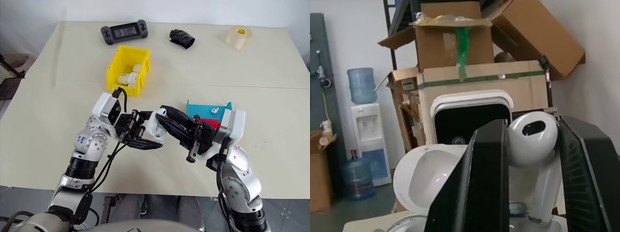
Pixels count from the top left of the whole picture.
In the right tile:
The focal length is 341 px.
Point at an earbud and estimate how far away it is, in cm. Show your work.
Location: (532, 139)
Edges: (532, 111), (532, 164)
Apparent size = 164 - 111 = 53 px
True size ~ 1.5 cm
Distance from the camera = focal length * true size / apparent size = 341 * 1.5 / 53 = 9.7 cm
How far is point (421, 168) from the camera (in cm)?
10.6
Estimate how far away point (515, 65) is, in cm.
106.1
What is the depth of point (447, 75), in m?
1.012
